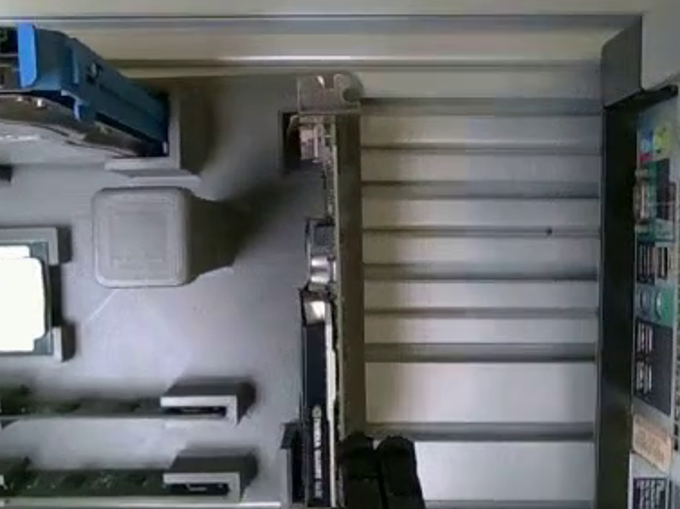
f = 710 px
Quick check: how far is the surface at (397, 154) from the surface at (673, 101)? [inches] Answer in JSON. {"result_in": 4.7}
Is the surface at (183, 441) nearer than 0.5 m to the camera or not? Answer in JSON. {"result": true}
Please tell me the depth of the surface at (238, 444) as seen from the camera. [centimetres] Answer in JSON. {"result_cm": 34.0}
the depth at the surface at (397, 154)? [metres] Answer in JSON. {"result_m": 0.343}
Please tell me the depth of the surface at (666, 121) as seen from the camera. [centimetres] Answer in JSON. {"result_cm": 29.9}
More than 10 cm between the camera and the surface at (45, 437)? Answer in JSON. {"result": true}
